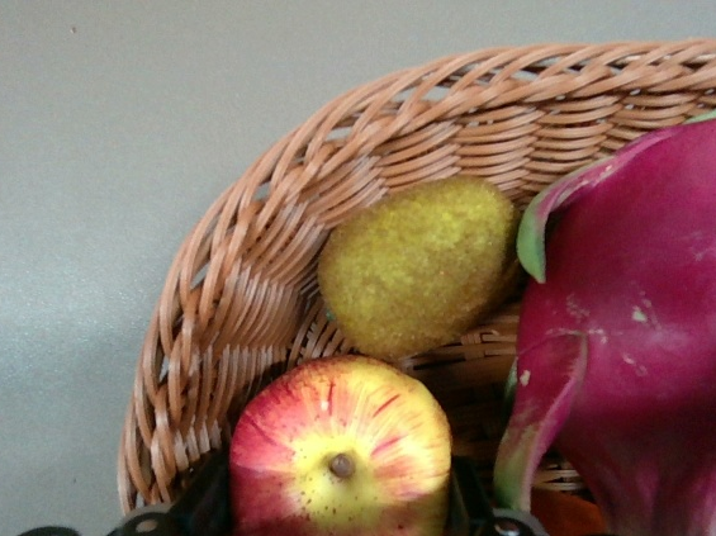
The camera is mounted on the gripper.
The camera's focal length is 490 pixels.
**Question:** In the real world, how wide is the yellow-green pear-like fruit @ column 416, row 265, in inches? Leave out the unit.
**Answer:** 2.4

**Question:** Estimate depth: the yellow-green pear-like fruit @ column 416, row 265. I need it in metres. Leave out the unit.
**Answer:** 0.139

